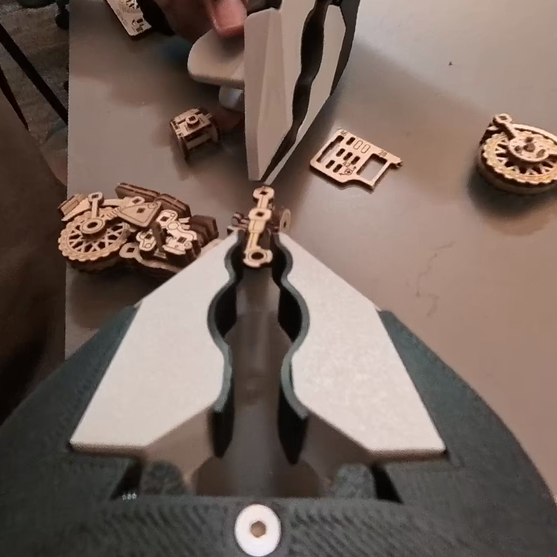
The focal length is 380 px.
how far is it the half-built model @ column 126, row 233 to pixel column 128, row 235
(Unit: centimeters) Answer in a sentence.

Measured in 3D, the distance from the half-built model @ column 126, row 233 to pixel column 128, row 235 is 0.2 centimeters.

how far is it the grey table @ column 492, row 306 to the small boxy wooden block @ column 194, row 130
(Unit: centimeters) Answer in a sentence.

Measured in 3D, the distance from the grey table @ column 492, row 306 to the small boxy wooden block @ column 194, row 130 is 16.3 centimeters.

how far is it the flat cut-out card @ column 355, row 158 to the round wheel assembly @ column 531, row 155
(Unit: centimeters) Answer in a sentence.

Measured in 3D, the distance from the flat cut-out card @ column 355, row 158 to the round wheel assembly @ column 531, row 155 is 7.5 centimeters.

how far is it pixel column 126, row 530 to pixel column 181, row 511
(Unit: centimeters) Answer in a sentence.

Measured in 3D, the distance from pixel column 126, row 530 to pixel column 181, row 511 is 0.7 centimeters.

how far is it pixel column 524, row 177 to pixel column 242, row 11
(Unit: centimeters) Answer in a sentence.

Measured in 3D, the distance from pixel column 524, row 177 to pixel column 242, row 11 is 14.2 centimeters.

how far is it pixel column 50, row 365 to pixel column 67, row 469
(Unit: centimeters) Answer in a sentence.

Measured in 3D, the distance from pixel column 50, row 365 to pixel column 67, row 469 is 16.5 centimeters.

